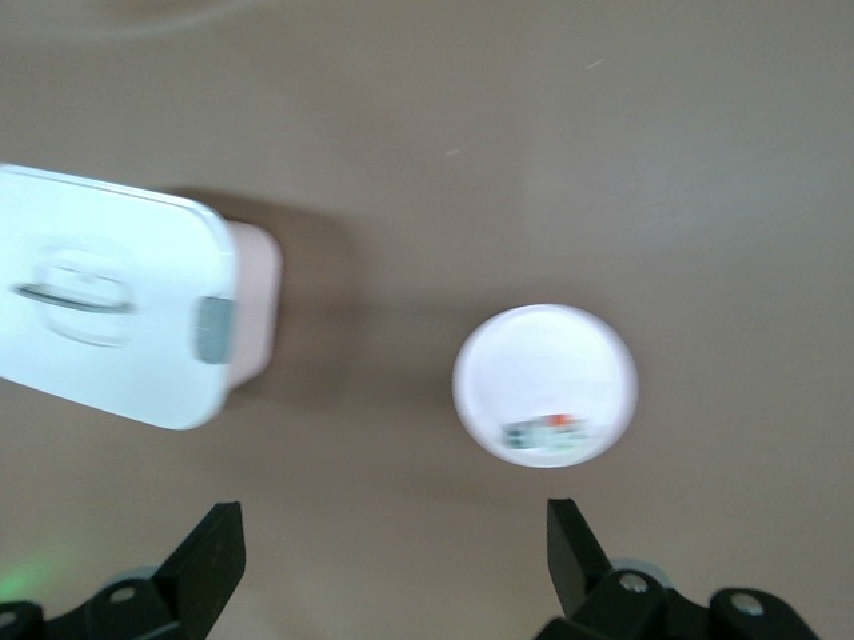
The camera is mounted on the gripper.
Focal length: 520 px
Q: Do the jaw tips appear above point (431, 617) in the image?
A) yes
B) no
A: A
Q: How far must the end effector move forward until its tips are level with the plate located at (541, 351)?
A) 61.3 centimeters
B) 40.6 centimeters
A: B
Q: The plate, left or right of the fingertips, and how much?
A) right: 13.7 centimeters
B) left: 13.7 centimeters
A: A
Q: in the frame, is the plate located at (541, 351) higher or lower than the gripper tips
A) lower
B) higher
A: B
